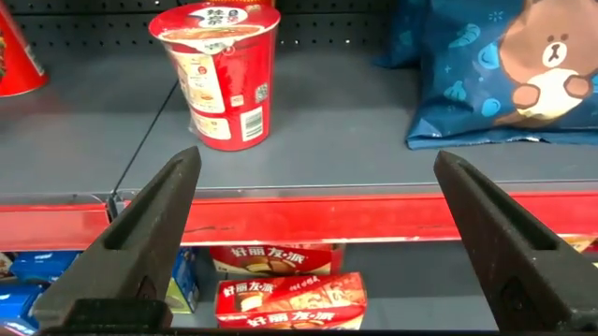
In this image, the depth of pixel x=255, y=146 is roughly 283 mm.
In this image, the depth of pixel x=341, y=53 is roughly 433 mm.
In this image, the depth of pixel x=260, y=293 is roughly 461 mm.
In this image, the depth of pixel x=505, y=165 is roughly 256 mm.
